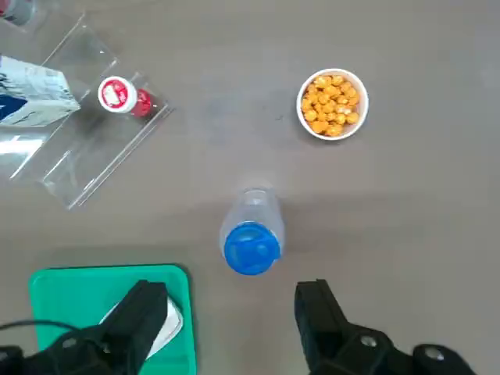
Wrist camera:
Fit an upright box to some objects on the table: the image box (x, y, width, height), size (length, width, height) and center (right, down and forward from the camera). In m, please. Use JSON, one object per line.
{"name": "clear bottle with blue lid", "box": [220, 188, 65, 88], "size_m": [0.079, 0.072, 0.251], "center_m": [0.010, 0.050, 0.475]}

